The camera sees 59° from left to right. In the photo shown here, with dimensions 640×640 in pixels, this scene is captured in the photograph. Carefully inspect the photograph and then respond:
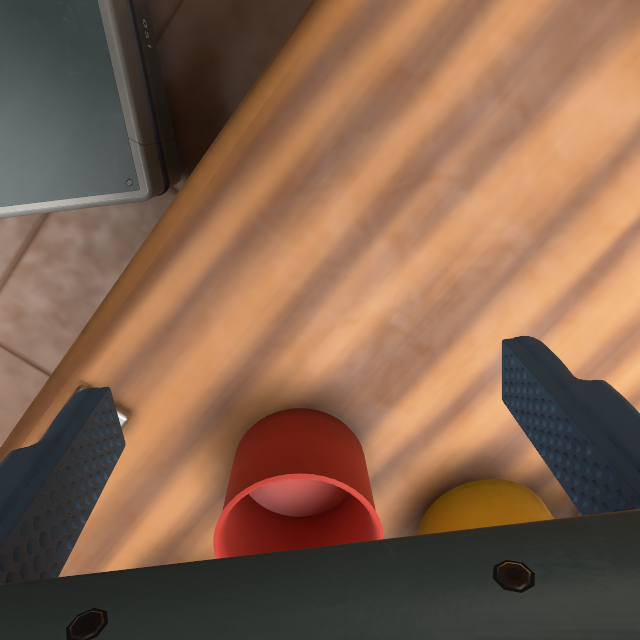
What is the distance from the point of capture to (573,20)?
0.988ft

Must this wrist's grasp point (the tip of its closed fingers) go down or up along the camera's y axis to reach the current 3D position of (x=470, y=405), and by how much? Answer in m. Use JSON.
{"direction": "down", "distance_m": 0.037}

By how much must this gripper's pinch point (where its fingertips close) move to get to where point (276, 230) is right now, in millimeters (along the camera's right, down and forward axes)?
(-23, -75, 174)

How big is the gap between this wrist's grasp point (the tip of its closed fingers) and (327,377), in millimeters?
211

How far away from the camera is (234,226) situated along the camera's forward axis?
335 mm

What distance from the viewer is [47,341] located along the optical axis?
1.191 m

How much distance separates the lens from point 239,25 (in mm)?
991

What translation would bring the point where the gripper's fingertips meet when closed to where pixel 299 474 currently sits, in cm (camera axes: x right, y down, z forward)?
(-0.8, 6.3, 14.3)

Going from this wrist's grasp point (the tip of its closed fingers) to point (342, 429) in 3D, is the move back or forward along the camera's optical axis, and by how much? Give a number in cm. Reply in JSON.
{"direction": "forward", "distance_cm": 20.9}

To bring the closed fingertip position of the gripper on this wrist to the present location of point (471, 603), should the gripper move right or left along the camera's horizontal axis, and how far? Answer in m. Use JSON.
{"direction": "right", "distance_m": 0.020}

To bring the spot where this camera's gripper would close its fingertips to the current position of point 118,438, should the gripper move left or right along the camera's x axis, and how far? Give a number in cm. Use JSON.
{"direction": "left", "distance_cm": 5.4}

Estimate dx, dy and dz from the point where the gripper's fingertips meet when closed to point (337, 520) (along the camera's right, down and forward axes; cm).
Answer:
(1.5, 11.9, 22.9)

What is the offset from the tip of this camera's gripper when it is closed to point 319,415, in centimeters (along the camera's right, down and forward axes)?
(0.3, 4.2, 21.0)

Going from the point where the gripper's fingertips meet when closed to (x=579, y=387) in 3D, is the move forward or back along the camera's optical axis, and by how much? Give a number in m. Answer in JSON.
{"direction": "back", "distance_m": 0.036}

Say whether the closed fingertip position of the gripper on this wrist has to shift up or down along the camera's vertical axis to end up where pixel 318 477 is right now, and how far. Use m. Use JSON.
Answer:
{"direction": "down", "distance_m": 0.065}

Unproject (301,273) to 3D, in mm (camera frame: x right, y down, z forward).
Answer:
(-11, -29, 346)

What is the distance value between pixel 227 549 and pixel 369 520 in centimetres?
8.7

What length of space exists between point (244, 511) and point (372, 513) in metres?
0.106

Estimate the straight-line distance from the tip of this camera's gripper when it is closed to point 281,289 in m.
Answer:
0.193

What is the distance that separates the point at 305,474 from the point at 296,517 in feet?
0.385
